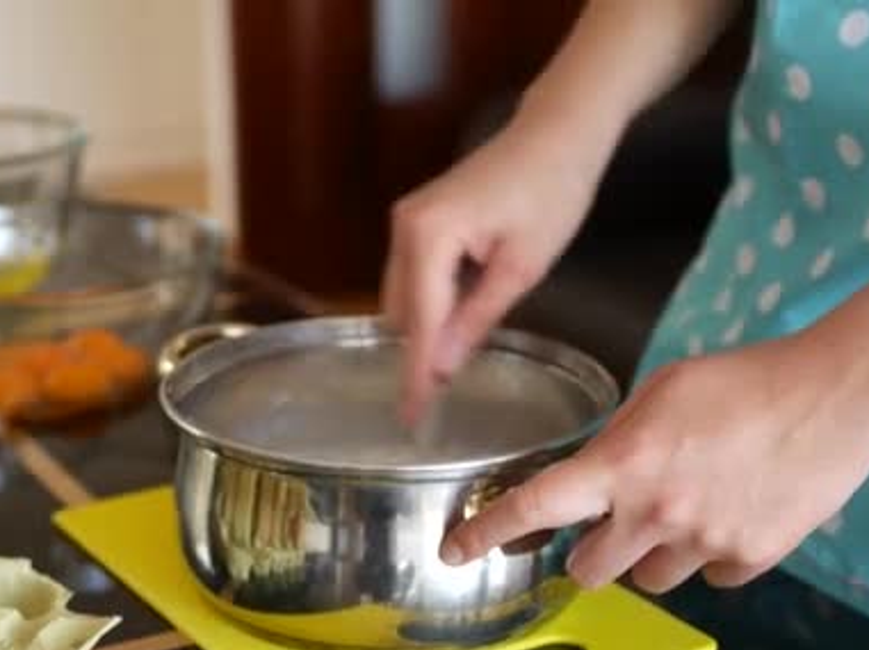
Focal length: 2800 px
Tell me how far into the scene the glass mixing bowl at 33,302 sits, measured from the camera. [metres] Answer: 1.6
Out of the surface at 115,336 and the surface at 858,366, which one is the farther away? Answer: surface at 115,336
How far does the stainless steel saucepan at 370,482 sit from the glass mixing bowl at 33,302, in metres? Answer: 0.5
